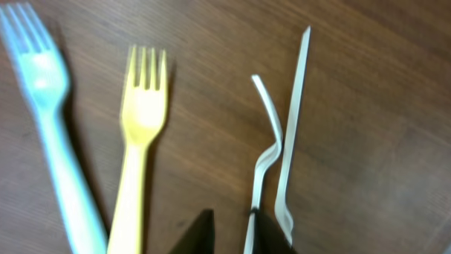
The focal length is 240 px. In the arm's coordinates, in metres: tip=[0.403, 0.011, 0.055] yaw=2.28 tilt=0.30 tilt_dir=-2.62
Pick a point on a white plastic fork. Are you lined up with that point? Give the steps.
White plastic fork: pixel (269, 156)
Spot straight below the gripper: (228, 169)
Offset right in the image ≈ 0.028 m
Offset up in the image ≈ 0.008 m
Image right, in the arm's axes = (cos(yaw), sin(yaw)) = (cos(2.28), sin(2.28)) = (-0.651, 0.759)
Image up, in the arm's axes = (-sin(yaw), cos(yaw)) = (-0.759, -0.651)
Move = offset right × image right + offset up × image up = 0.028 × (-0.651, 0.759) + 0.008 × (-0.759, -0.651) = (-0.024, 0.016) m
New position = tip + move = (0.403, 0.011) + (-0.024, 0.016) = (0.379, 0.027) m
Length of the move = √((-0.024)² + 0.016²) = 0.029 m
Lined up (within 0.02 m)? 0.029 ≥ 0.02, so no
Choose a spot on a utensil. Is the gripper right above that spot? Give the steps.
Utensil: pixel (284, 217)
Spot straight below the gripper: (228, 169)
Offset right in the image ≈ 0.040 m
Offset up in the image ≈ -0.036 m
Image right, in the arm's axes = (cos(yaw), sin(yaw)) = (cos(2.28), sin(2.28)) = (-0.651, 0.759)
Image up, in the arm's axes = (-sin(yaw), cos(yaw)) = (-0.759, -0.651)
Move = offset right × image right + offset up × image up = 0.040 × (-0.651, 0.759) + (-0.036) × (-0.759, -0.651) = (0.001, 0.054) m
New position = tip + move = (0.403, 0.011) + (0.001, 0.054) = (0.404, 0.065) m
Length of the move = √(0.001² + 0.054²) = 0.054 m
Lined up (within 0.02 m)? 0.054 ≥ 0.02, so no
